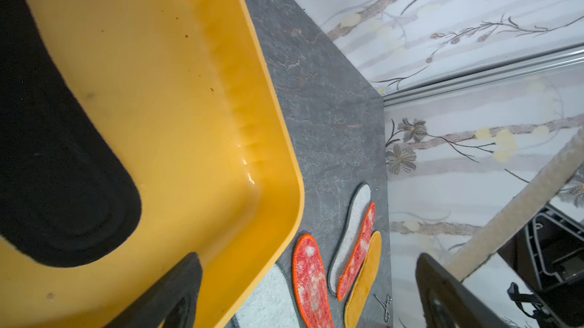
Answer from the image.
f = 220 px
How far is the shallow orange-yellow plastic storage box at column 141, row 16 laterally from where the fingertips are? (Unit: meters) left by 0.15 meters
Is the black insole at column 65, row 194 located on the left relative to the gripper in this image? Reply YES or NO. YES
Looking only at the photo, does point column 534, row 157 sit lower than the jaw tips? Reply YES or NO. NO
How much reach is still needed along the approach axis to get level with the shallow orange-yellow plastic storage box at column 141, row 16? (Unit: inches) 6 inches
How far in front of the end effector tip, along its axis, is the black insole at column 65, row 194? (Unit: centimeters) 6 centimeters
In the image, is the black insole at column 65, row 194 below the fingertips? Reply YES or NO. NO
